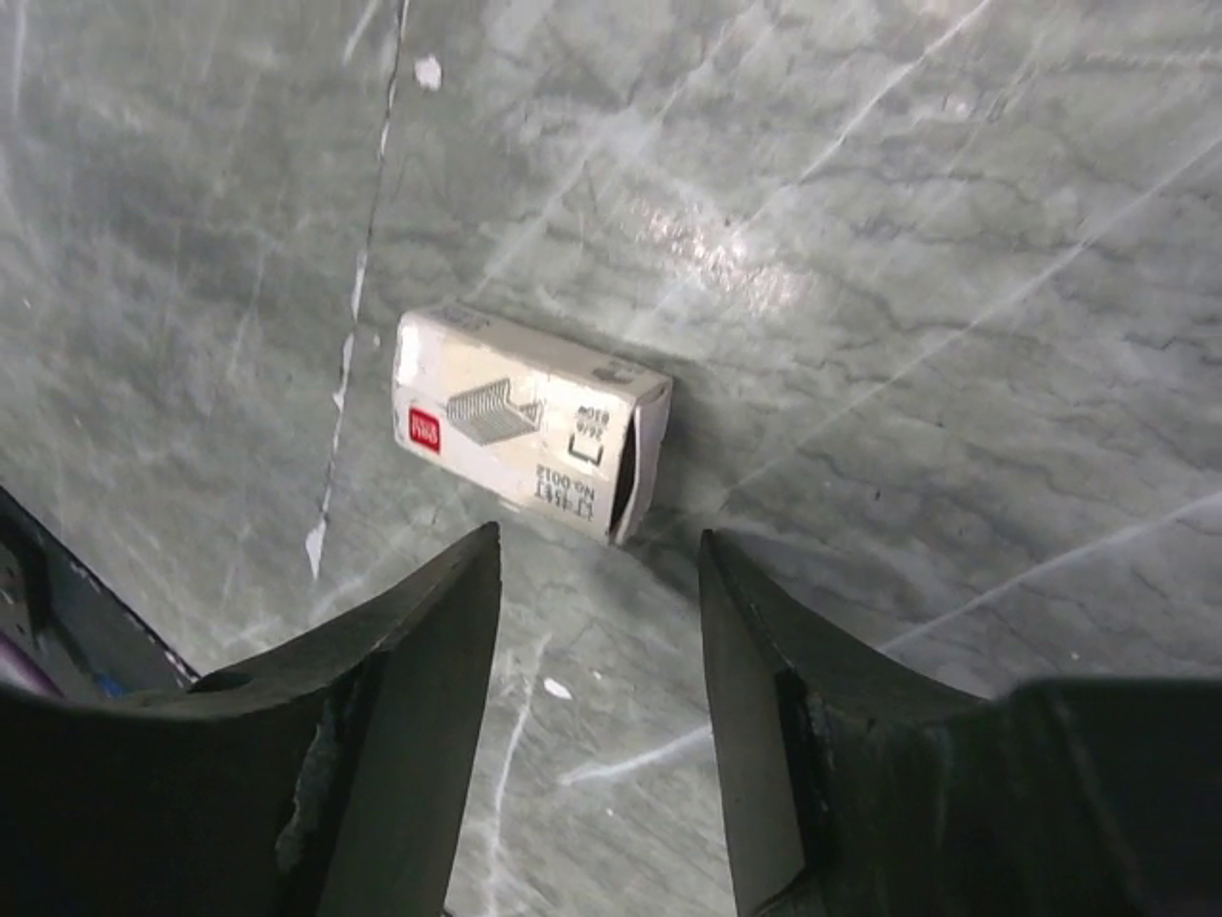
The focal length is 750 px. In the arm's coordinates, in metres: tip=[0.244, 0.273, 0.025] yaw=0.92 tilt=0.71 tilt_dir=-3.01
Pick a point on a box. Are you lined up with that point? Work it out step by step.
Box: pixel (548, 421)
Going straight down, the gripper lands at: (631, 522)
Offset right in the picture ≈ -0.006 m
Offset up in the picture ≈ 0.027 m
Picture right, in the arm's axes = (cos(yaw), sin(yaw)) = (cos(0.92), sin(0.92)) = (0.606, 0.796)
Picture up, in the arm's axes = (-sin(yaw), cos(yaw)) = (-0.796, 0.606)
Move = offset right × picture right + offset up × picture up = -0.006 × (0.606, 0.796) + 0.027 × (-0.796, 0.606) = (-0.025, 0.012) m
Target = tip + move = (0.244, 0.273) + (-0.025, 0.012) = (0.219, 0.285) m
Length of the move = √((-0.025)² + 0.012²) = 0.028 m
Lined up (within 0.02 m)? 0.028 ≥ 0.02, so no
